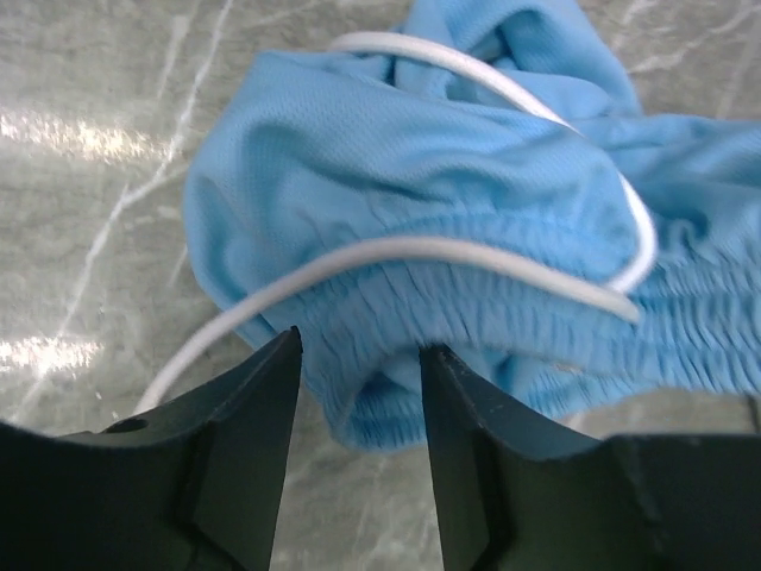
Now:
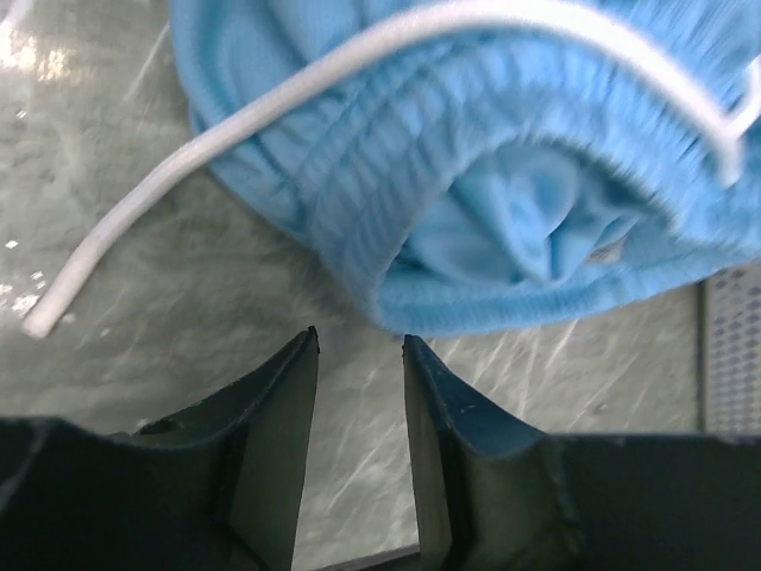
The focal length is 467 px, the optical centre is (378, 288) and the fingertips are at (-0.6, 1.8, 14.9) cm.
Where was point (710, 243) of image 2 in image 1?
[612, 371]
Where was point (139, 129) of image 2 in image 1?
[179, 304]
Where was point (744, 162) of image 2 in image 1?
[642, 300]
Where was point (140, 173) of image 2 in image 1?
[182, 334]
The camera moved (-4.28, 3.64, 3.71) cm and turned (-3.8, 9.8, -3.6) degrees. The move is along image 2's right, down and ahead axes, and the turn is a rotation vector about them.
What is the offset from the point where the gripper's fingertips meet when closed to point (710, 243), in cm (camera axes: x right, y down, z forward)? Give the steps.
In image 1: (612, 371)
Lens distortion: small
Corrected for the turn = (612, 371) rotated by (3.8, -9.8, 3.6) degrees = (513, 346)
Disparity in x = 513 - 710 = -197 px
Pixels from centre = 513 - 378 = 135 px
Depth = (focal length * move right - pixels from centre * move ahead) / disparity = (467 * (-4.28) - 135 * 3.71) / (-197) = (-1998.76 - 500.85) / (-197) = -2499.61 / (-197) = 12.7 cm
Right of the camera = (x - centre x) * depth / focal length = (710 - 378) * 12.7 / 467 = 9.0 cm
Down from the camera = (y - centre y) * depth / focal length = (243 - 288) * 12.7 / 467 = -1.2 cm
Offset = (right, down, depth) - fingertips = (9.0, -1.2, 12.7) - (-0.6, 1.8, 14.9) = (9.6, -3.0, -2.2) cm
If I closed now, would that point be between the fingertips? no
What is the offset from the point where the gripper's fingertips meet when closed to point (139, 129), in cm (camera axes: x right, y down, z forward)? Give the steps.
In image 1: (179, 304)
Lens distortion: small
Corrected for the turn = (179, 304) rotated by (3.8, -9.8, 3.6) degrees = (76, 257)
Disparity in y = 257 - 129 = 128 px
Pixels from centre = 257 - 288 = -31 px
Depth = (focal length * move down - pixels from centre * move ahead) / disparity = (467 * 3.64 - (-31) * 3.71) / 128 = (1699.88 - (-115.01)) / 128 = 1814.89 / 128 = 14.2 cm
Right of the camera = (x - centre x) * depth / focal length = (139 - 378) * 14.2 / 467 = -7.3 cm
Down from the camera = (y - centre y) * depth / focal length = (129 - 288) * 14.2 / 467 = -4.8 cm
Offset = (right, down, depth) - fingertips = (-7.3, -4.8, 14.2) - (-0.6, 1.8, 14.9) = (-6.7, -6.6, -0.7) cm
If I closed now, would that point be between the fingertips? no
